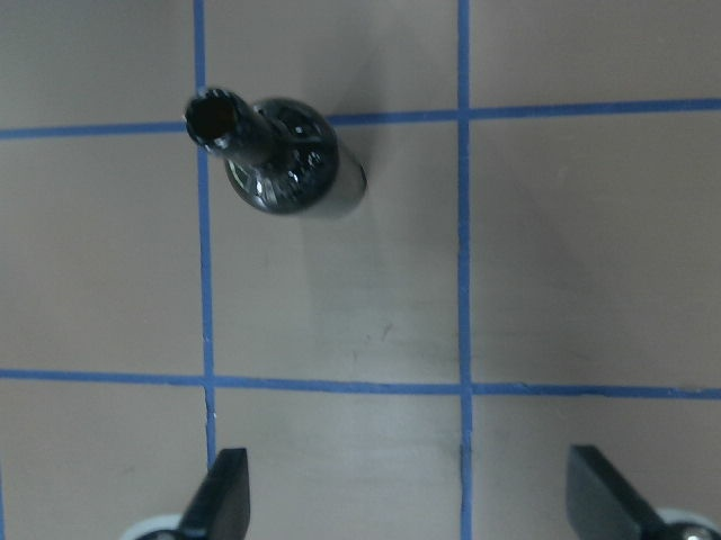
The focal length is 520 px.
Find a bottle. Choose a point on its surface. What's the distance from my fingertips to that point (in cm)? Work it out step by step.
Where the fingertips would meet: at (403, 458), depth ≈ 16.0 cm
Bottle: at (288, 165), depth ≈ 29.1 cm
Ahead = object depth − fingertip depth = 29.1 − 16.0 = 13.1 cm
Right of the fingertips ≈ -5.4 cm
Down from the fingertips ≈ -11.6 cm
Distance = √(ahead² + right² + down²) = √(13.1² + (-5.4)² + (-11.6)²) = 18.3 cm
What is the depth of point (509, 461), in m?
0.47
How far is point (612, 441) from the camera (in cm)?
45.3
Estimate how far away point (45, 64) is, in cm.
50.6
